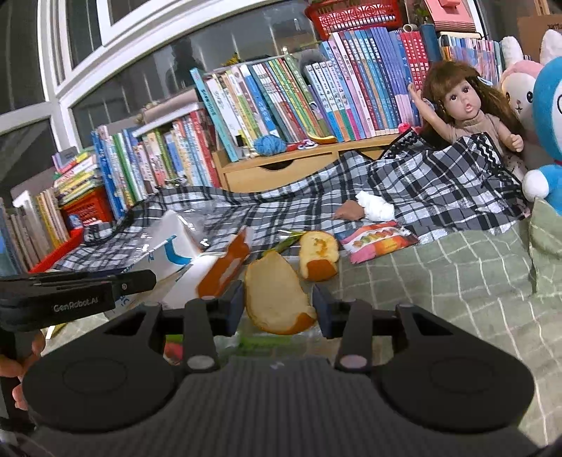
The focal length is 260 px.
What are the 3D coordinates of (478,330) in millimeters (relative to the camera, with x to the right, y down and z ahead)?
(160, 84, 152)

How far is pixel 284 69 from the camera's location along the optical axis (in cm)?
48.8

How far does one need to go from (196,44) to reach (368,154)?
2.110 feet

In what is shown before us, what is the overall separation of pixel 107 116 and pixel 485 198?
119.2 centimetres

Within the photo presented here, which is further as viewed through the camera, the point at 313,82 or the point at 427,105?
the point at 313,82

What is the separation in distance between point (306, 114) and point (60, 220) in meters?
0.778

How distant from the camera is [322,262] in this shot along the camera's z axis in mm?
247

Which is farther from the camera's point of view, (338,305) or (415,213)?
(415,213)

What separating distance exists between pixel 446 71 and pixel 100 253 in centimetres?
77.7

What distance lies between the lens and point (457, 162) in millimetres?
339

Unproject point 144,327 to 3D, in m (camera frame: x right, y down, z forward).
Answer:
(-0.041, 0.031, 0.069)

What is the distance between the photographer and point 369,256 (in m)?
0.259

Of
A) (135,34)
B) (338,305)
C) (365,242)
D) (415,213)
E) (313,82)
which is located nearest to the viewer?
(338,305)

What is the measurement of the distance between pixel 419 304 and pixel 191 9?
844mm

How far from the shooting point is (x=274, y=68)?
1.610 ft

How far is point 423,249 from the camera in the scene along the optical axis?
0.837 feet

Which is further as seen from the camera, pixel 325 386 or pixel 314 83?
pixel 314 83

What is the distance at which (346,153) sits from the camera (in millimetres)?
472

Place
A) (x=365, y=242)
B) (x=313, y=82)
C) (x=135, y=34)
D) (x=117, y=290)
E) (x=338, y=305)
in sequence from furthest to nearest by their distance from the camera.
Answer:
(x=135, y=34), (x=313, y=82), (x=365, y=242), (x=117, y=290), (x=338, y=305)

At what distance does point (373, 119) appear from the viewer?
18.63 inches

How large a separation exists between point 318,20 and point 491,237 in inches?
20.51

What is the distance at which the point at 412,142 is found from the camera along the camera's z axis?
415mm

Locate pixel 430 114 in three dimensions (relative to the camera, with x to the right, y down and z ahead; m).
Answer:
(0.246, -0.179, 0.346)
